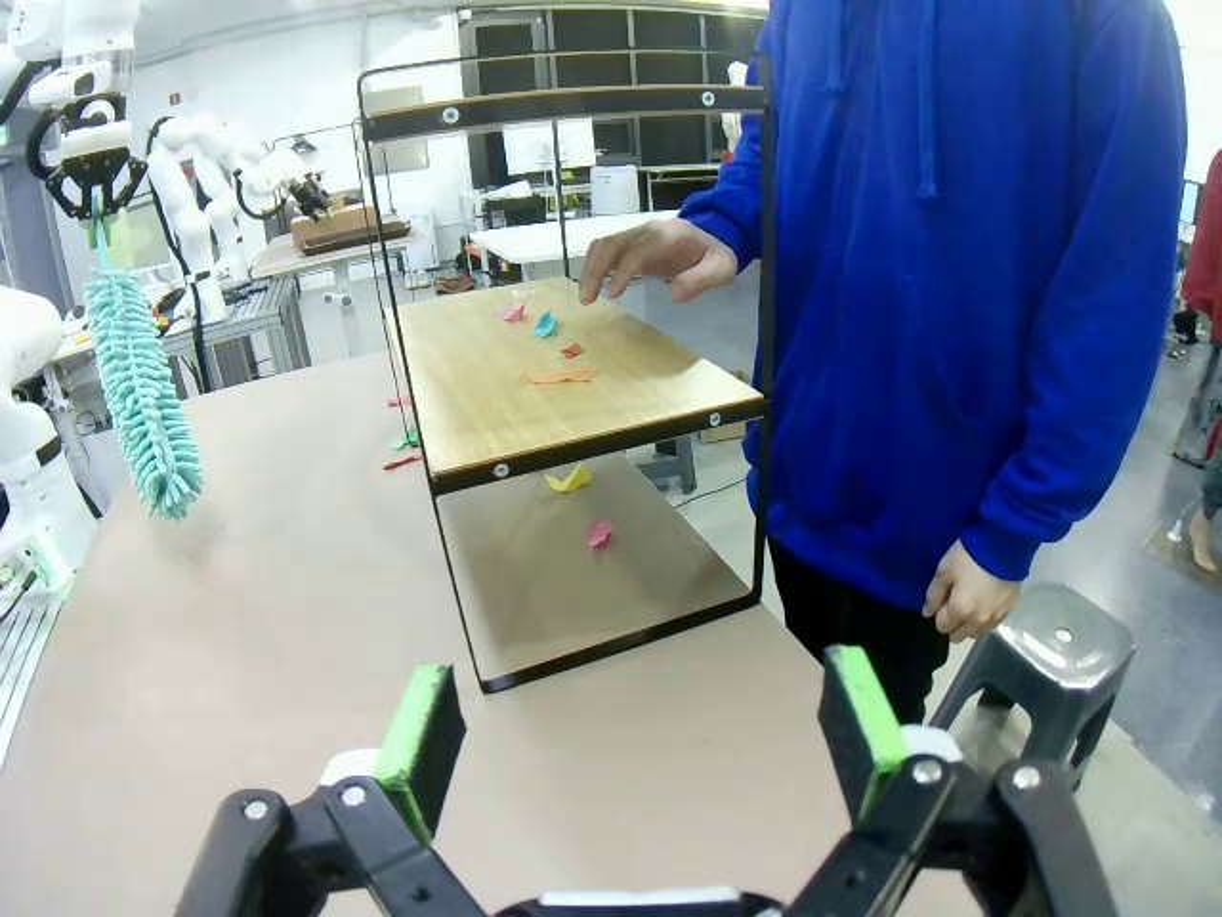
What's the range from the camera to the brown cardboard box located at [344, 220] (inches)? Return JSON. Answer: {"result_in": 90.4}
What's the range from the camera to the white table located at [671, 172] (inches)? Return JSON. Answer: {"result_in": 276.9}
